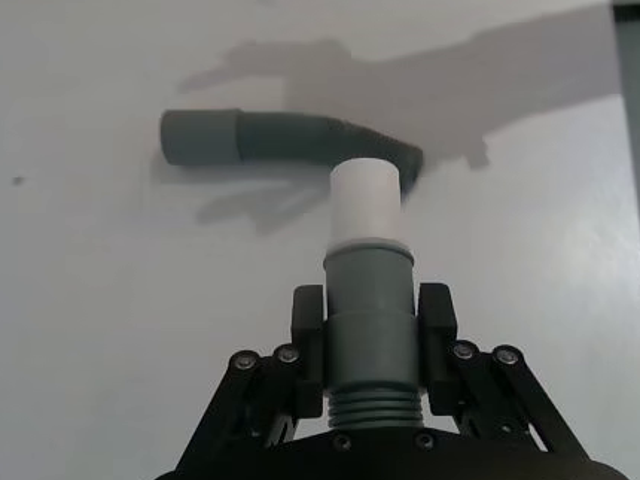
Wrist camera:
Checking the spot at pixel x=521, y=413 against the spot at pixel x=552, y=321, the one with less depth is the spot at pixel x=521, y=413.
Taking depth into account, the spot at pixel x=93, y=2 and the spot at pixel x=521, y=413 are 0.321 metres apart.
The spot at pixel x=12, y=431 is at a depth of 0.258 metres.
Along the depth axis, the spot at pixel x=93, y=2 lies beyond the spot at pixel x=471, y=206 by 0.065 metres.
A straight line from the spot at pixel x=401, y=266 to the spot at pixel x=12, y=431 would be 0.198 metres long.
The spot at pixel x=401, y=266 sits 0.159 metres from the camera.
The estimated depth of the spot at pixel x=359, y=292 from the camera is 0.154 metres.
